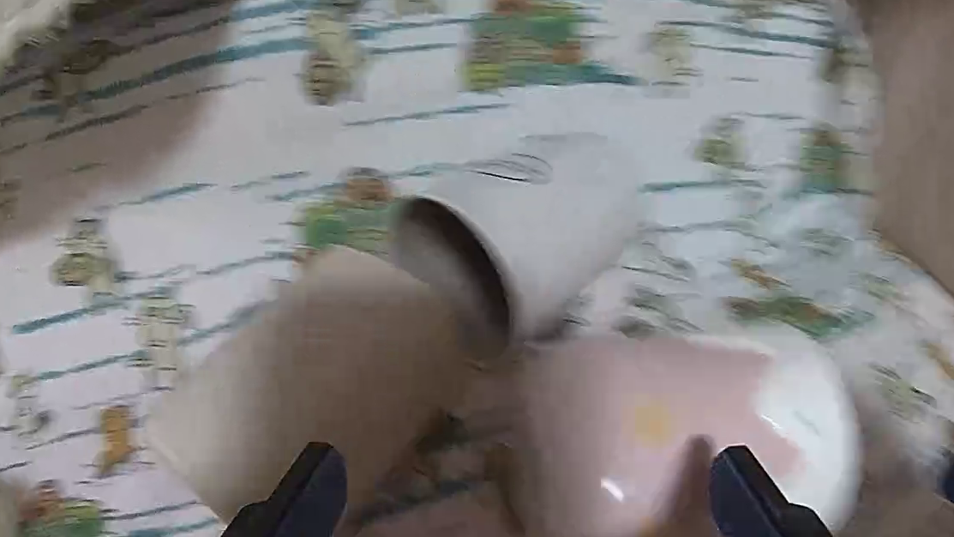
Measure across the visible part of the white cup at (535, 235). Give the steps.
Physical span ≈ 7.1 cm
Edges: (471, 164), (582, 288)
Apparent span = √((582 - 471)² + (288 - 164)²) = 166 px
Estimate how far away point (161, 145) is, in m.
0.196
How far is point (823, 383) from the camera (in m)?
0.134
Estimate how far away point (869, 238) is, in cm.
36.4
